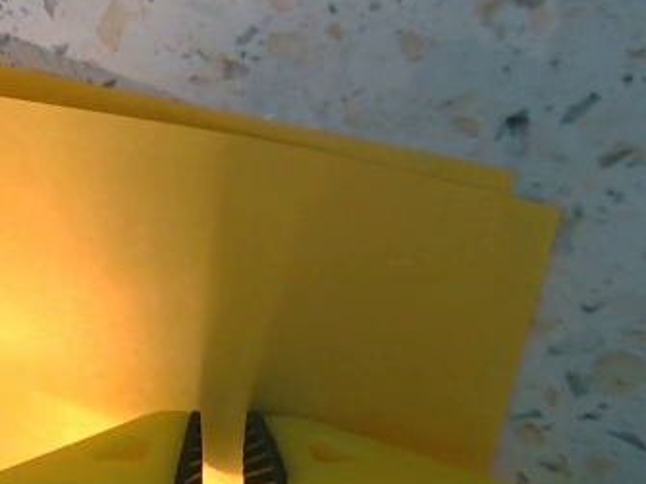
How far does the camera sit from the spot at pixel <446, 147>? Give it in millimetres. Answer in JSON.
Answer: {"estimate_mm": 71}
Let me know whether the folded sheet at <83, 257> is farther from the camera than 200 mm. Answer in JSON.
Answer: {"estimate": false}
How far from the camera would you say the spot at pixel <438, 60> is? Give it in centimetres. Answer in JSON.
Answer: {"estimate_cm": 6.8}
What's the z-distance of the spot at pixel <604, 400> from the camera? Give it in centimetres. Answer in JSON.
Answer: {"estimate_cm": 7.7}
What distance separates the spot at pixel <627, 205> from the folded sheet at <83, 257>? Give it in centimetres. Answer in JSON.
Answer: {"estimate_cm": 5.9}
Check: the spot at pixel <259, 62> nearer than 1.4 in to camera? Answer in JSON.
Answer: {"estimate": false}
